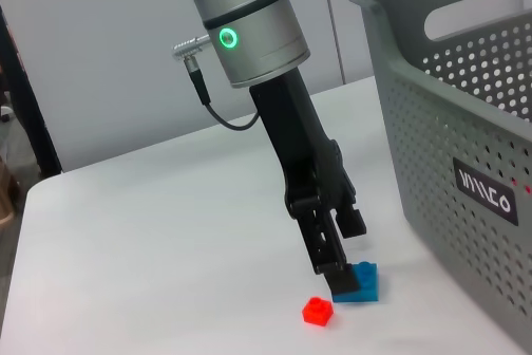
the red block at (316, 311) width (real) (millimeters) = 19
spatial distance the blue block at (363, 282) to the red block at (316, 311) (millimeters) = 42
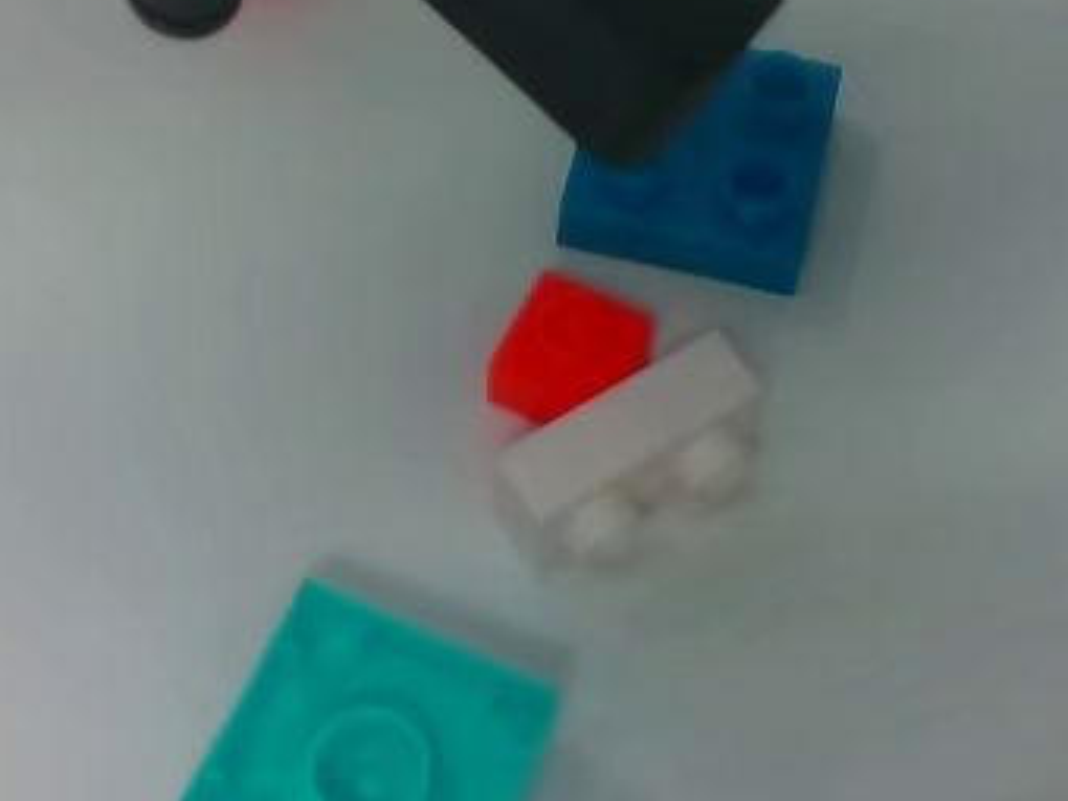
the small red block at (570, 347) width (real) (millimeters) = 15
spatial distance the small red block at (570, 347) to the white block at (632, 460) (millimeters) = 18
